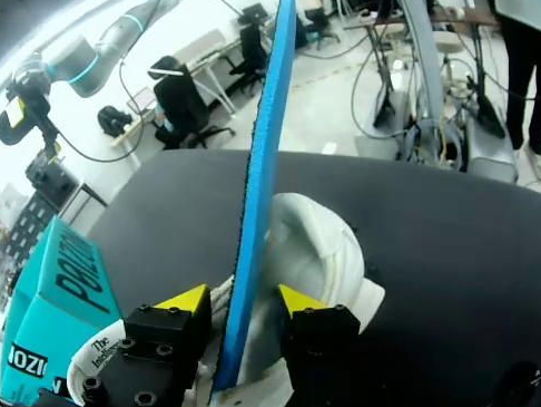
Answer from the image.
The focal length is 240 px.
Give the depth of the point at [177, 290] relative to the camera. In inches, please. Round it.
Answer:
Roughly 11 inches.
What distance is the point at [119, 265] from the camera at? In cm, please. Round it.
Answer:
Close to 40 centimetres.
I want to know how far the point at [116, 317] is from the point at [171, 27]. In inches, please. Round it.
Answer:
About 149 inches, straight-line.
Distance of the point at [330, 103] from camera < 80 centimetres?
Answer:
no
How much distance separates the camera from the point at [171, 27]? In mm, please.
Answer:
2535 millimetres or so.
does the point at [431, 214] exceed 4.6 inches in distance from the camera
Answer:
yes
